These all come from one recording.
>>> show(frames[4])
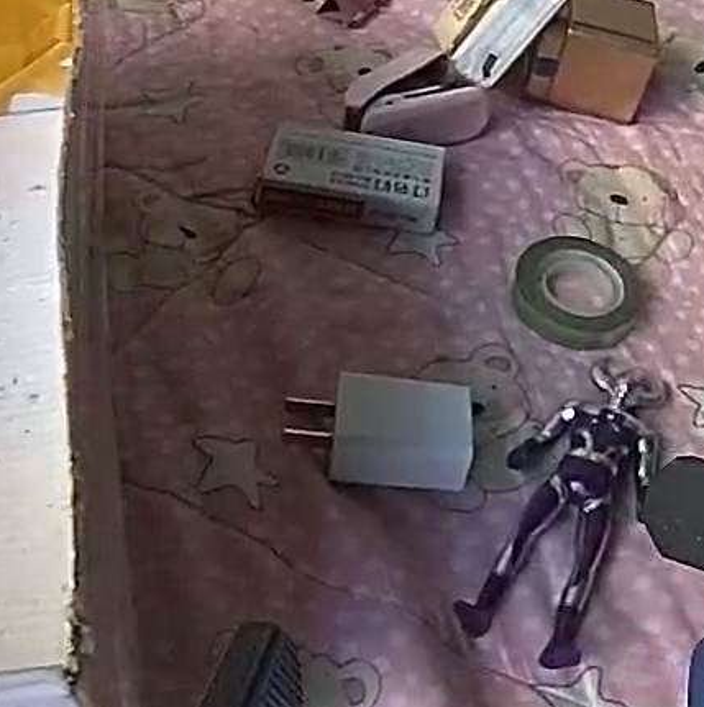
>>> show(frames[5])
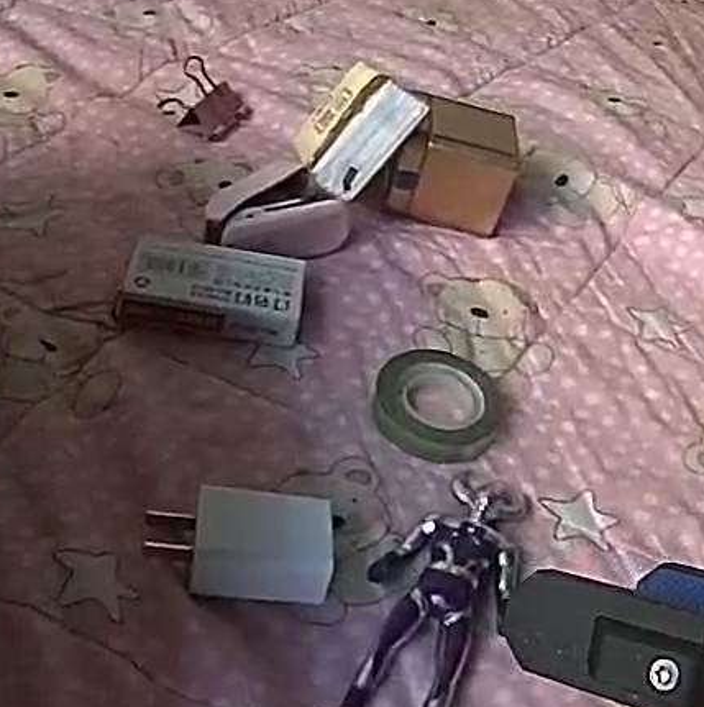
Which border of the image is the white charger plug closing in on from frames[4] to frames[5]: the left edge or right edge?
Left edge
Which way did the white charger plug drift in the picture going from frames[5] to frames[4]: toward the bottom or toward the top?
Toward the top
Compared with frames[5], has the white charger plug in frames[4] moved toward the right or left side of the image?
Right
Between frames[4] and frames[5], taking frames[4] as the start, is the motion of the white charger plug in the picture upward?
No
